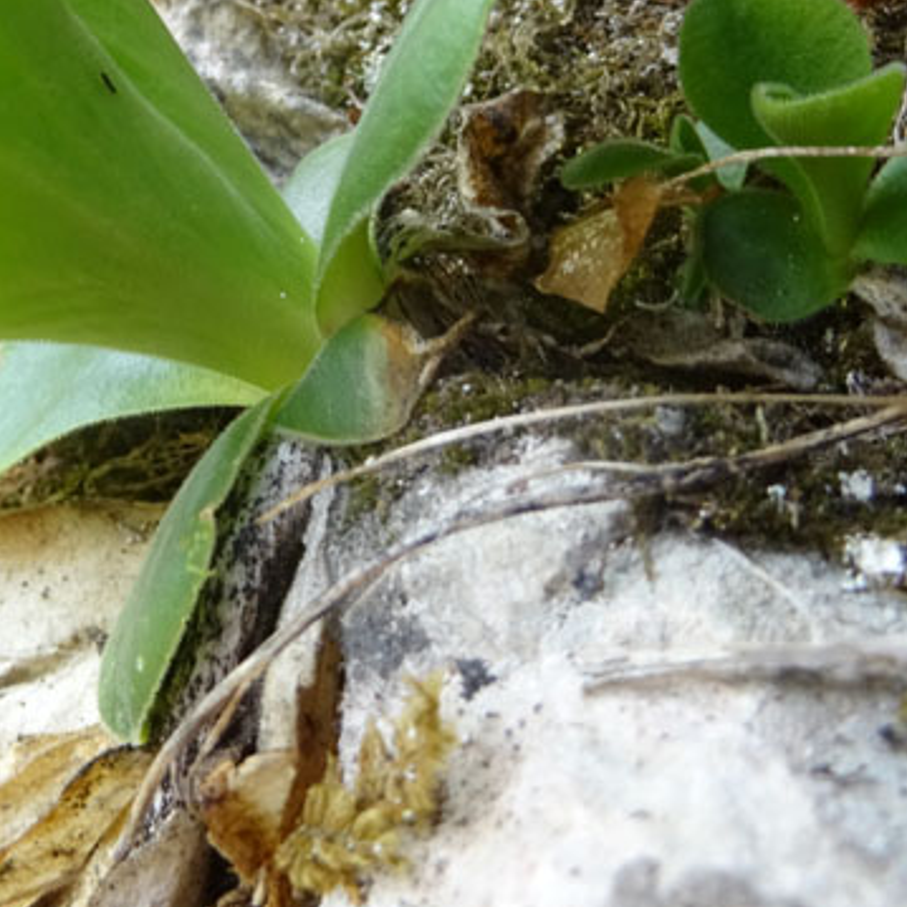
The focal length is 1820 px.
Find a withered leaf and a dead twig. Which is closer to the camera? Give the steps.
Withered leaf: at (602, 243), depth ≈ 13.1 cm
Dead twig: at (895, 663), depth ≈ 10.2 cm
Depths: 10.2 < 13.1
Closer to the camera: dead twig
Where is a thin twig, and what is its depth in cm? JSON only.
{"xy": [529, 506], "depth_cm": 11.8}
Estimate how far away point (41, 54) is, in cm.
12.1
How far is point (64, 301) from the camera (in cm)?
12.8
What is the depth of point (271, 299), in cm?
13.5
